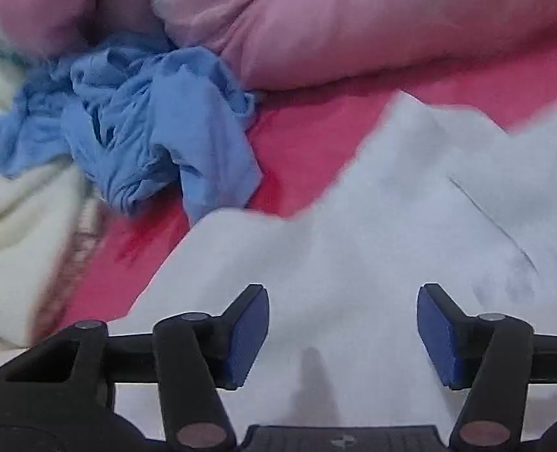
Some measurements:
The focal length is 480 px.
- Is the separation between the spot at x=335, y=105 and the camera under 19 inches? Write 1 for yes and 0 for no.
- 1
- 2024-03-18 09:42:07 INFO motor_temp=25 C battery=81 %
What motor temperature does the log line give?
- The log line gives a motor temperature of 25 C.
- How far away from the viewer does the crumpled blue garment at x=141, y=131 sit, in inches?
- about 11.9 inches
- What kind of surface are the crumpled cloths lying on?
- They are lying on a reddish-pink fabric surface.
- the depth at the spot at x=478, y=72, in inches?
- about 10.0 inches
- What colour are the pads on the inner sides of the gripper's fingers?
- The pads are blue.
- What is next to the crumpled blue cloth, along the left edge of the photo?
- A cream-coloured cloth is next to the blue cloth, along the left edge.
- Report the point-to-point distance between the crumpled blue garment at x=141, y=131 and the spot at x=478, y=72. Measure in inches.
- about 8.3 inches
